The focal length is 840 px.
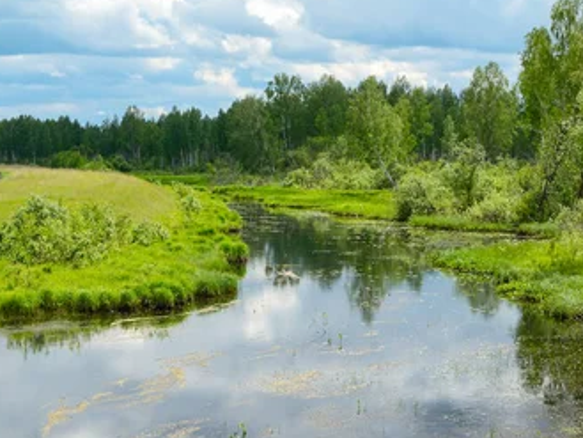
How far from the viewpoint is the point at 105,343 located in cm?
2902

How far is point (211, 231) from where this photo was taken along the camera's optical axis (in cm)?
5847

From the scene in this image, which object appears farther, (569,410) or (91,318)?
(91,318)

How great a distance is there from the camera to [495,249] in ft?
162

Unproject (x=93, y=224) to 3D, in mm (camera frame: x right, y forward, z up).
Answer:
(-11047, 46482, -296)

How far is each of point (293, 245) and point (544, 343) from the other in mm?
30536

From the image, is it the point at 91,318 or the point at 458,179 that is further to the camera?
the point at 458,179

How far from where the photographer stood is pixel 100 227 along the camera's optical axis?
150ft

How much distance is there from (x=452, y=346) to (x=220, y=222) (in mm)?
41071

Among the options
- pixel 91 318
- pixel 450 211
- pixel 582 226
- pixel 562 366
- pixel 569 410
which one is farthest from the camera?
pixel 450 211

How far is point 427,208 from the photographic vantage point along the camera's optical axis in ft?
246

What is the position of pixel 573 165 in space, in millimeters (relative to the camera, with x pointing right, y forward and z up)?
(20222, 61970, 3781)

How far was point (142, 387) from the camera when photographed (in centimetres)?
2376

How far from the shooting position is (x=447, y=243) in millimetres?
56722

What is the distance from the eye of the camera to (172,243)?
157ft

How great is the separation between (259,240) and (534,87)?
77.8 ft

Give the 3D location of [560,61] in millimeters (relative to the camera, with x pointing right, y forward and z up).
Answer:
(19252, 62042, 11254)

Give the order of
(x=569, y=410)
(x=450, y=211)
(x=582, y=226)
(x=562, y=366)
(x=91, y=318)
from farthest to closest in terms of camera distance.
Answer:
(x=450, y=211), (x=582, y=226), (x=91, y=318), (x=562, y=366), (x=569, y=410)

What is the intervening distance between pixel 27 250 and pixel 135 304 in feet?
27.4

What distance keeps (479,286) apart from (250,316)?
42.3 feet

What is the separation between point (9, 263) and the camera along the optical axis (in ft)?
127

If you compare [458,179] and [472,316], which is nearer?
[472,316]

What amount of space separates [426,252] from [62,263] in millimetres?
23427
